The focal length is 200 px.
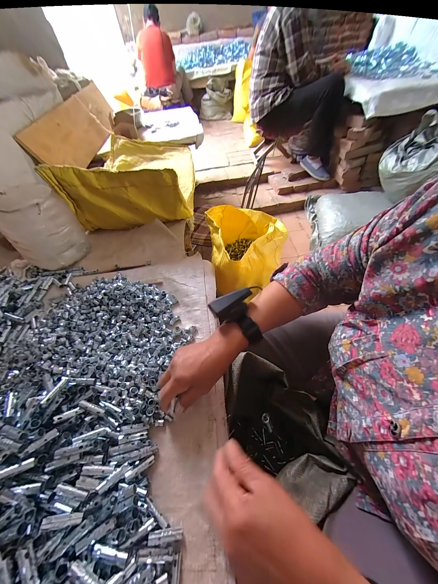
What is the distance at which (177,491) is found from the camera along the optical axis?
0.874ft

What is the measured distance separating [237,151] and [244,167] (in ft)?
0.903

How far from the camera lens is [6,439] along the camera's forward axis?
0.816 ft

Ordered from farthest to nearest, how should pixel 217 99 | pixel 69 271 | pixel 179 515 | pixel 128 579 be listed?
1. pixel 217 99
2. pixel 69 271
3. pixel 179 515
4. pixel 128 579

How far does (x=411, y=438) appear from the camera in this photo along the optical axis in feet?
0.620

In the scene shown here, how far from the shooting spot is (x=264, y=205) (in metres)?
1.447

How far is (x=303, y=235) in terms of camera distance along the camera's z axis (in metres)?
1.320

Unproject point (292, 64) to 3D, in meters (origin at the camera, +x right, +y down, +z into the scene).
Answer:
(0.397, -1.229, 1.075)

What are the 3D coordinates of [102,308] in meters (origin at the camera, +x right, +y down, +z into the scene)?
(-0.252, 0.035, 0.430)

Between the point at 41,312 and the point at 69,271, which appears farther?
the point at 69,271

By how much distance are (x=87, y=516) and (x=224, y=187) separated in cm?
180.4

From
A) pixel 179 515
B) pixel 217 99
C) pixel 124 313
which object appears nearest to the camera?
pixel 179 515

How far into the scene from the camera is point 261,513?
0.182 m

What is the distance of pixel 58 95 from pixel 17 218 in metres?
0.644

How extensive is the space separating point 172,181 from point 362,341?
0.503 metres

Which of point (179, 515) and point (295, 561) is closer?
point (295, 561)

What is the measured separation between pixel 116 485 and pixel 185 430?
0.336 feet

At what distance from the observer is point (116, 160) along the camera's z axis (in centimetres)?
82.3

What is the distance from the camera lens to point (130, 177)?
483 millimetres

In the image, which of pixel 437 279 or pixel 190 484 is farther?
pixel 190 484

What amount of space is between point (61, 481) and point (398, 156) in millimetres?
1594

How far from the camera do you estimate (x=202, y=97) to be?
5.808 ft

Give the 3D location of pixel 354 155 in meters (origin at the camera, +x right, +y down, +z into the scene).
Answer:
(0.859, -0.864, 1.263)
